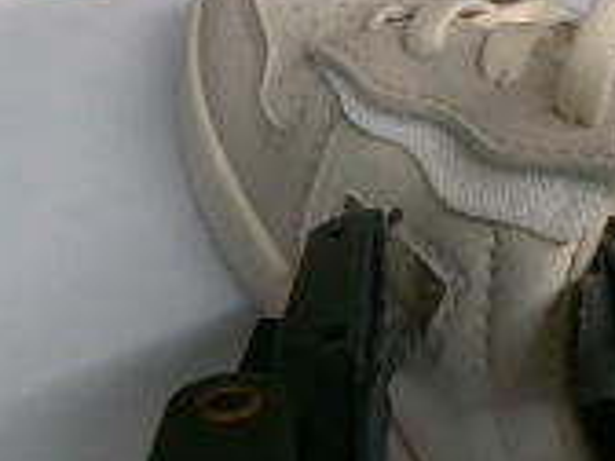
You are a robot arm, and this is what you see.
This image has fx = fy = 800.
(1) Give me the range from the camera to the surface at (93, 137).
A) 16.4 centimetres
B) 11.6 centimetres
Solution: A
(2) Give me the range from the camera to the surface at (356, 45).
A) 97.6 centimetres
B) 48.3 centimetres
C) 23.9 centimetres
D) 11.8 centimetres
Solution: D
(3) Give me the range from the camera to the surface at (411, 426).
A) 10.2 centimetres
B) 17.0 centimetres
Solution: A
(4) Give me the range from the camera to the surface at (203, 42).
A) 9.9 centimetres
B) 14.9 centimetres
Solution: B
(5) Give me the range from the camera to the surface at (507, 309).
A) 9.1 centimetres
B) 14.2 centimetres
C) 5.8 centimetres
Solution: A
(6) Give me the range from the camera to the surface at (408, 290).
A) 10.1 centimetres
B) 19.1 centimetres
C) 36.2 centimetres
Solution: A
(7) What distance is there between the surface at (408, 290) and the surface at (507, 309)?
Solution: 1.4 centimetres
